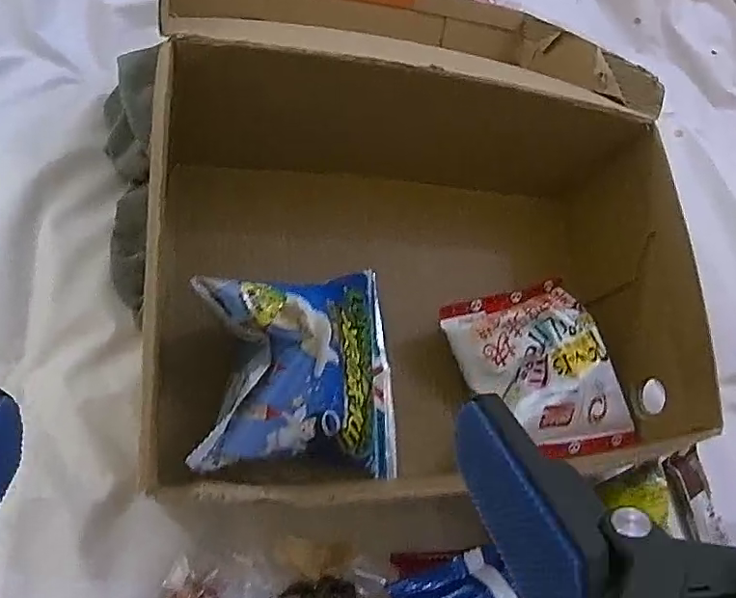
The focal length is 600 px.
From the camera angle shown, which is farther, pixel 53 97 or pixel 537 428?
pixel 53 97

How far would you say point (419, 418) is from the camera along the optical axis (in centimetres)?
31.5

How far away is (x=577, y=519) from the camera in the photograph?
0.081 m

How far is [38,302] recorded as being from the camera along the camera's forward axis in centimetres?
28.2

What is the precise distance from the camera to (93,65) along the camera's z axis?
0.398 metres

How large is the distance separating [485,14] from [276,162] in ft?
0.782

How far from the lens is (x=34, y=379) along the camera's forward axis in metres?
0.261

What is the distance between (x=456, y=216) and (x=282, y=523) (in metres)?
0.208

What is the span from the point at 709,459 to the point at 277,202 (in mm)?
338

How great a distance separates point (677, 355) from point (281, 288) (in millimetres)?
224

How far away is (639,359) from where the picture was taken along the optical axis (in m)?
0.334

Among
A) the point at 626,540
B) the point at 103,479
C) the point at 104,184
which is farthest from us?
the point at 104,184

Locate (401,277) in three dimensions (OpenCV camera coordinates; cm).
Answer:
(1.9, -1.2, 33.9)

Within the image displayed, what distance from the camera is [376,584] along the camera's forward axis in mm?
261

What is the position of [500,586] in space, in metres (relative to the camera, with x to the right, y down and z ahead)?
(0.064, 0.127, 0.239)

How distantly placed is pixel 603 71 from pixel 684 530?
300 mm

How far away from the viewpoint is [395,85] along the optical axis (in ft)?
0.885

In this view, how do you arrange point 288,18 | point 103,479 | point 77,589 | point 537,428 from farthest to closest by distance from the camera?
point 288,18 → point 537,428 → point 103,479 → point 77,589

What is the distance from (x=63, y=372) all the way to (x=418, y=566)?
19.9 cm

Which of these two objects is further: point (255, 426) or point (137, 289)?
point (137, 289)

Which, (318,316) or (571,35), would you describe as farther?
(571,35)

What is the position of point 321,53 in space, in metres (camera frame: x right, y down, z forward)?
(-0.017, -0.106, 0.243)

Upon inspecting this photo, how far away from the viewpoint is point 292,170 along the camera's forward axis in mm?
333
